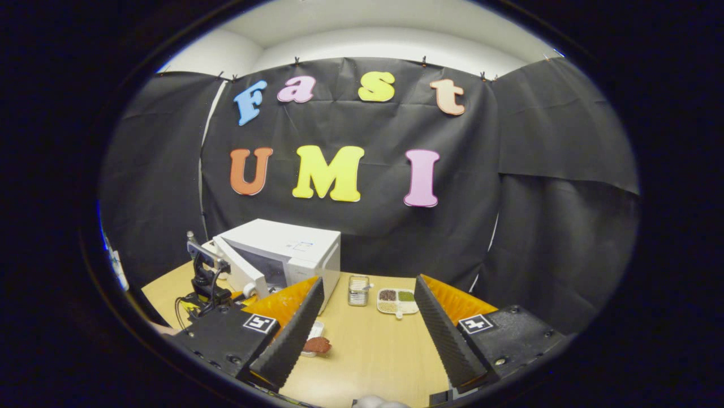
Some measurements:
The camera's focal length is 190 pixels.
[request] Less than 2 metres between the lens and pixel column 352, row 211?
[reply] Yes
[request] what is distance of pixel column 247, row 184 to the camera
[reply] Estimated at 0.899 metres.
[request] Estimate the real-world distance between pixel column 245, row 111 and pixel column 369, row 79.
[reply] They're about 0.793 metres apart.
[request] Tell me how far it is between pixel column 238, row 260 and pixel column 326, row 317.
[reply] Somewhere around 0.370 metres.
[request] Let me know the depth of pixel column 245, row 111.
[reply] It's 0.789 metres away.
